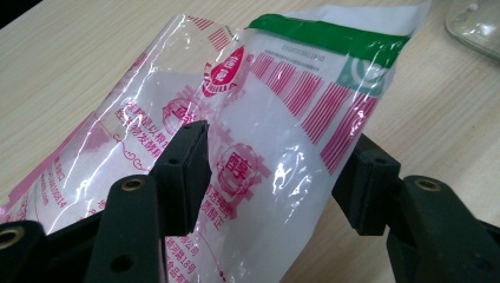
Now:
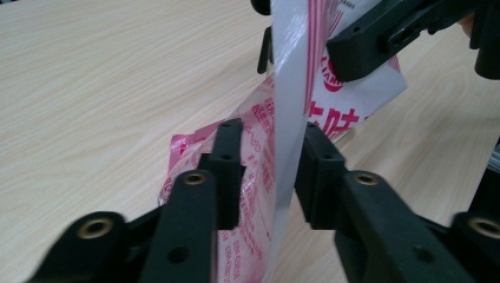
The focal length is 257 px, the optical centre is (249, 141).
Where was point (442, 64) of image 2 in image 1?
out of view
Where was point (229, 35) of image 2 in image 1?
out of view
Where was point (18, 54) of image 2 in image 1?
[109, 15]
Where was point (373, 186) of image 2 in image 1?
on the gripper
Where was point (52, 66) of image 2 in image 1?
[139, 20]
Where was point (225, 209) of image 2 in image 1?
on the gripper
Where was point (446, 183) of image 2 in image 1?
out of view
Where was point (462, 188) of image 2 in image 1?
out of view
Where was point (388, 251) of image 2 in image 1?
on the gripper
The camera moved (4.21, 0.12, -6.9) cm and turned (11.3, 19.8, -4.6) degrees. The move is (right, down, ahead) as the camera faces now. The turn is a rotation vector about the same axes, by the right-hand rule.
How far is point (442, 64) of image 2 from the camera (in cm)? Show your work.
Match in image 1: out of view, so can't triangulate
Depth ≈ 33.5 cm
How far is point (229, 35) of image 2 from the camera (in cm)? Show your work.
Match in image 1: out of view, so can't triangulate
Depth ≈ 35.0 cm
